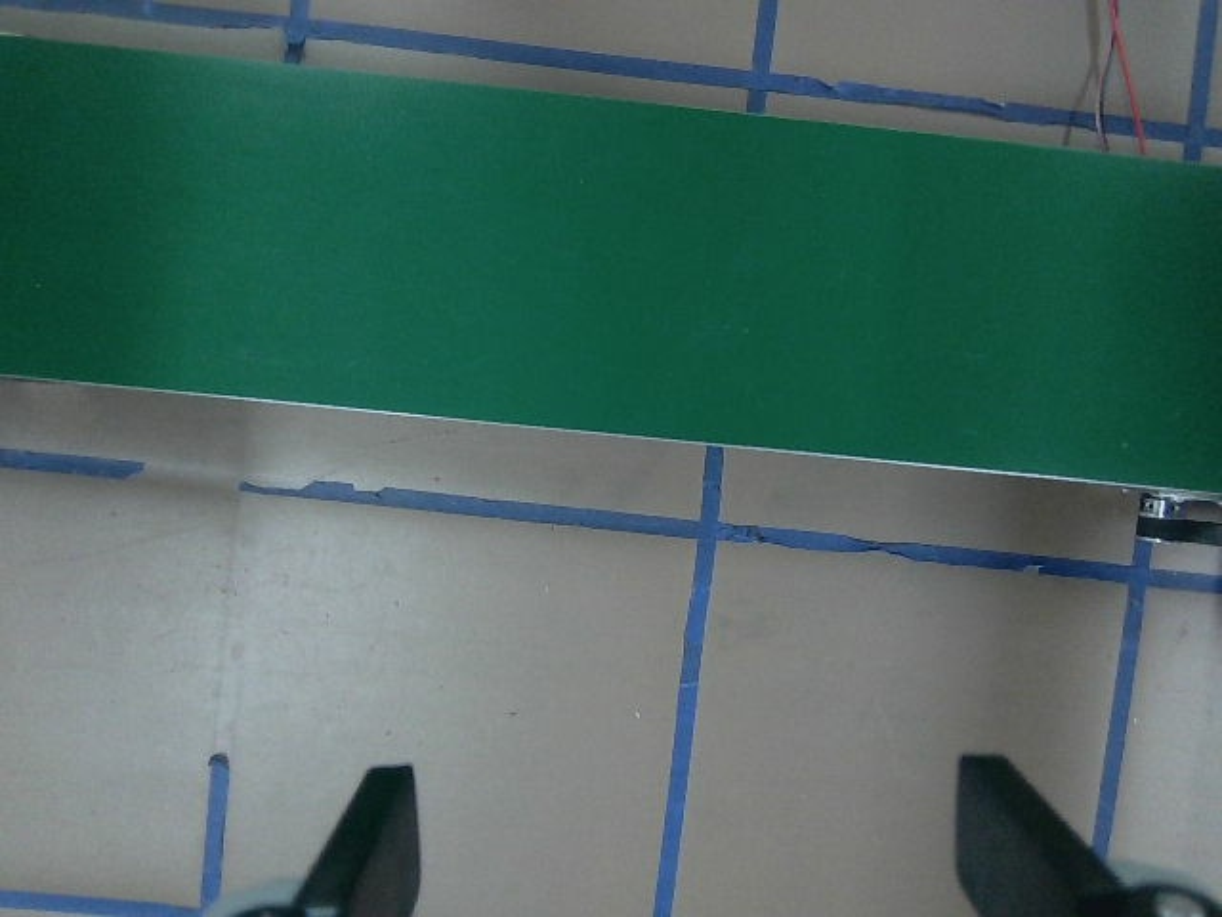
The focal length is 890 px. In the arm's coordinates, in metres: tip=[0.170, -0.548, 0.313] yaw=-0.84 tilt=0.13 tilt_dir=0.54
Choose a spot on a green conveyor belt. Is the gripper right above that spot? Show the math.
Green conveyor belt: at (575, 230)
Where the gripper would land: (626, 575)
Offset right in the image: about -0.021 m
Offset up in the image: about 0.165 m
Image right, in the arm's axes = (cos(yaw), sin(yaw)) = (cos(-0.84), sin(-0.84)) = (0.667, -0.745)
Image up, in the arm's axes = (-sin(yaw), cos(yaw)) = (0.745, 0.667)
Move = offset right * image right + offset up * image up = -0.021 * (0.667, -0.745) + 0.165 * (0.745, 0.667) = (0.109, 0.126) m
New position = tip + move = (0.170, -0.548) + (0.109, 0.126) = (0.279, -0.422) m
Distance to move = sqrt(0.109^2 + 0.126^2) = 0.167 m
Lined up (within 0.02 m)? 0.167 >= 0.02, so no
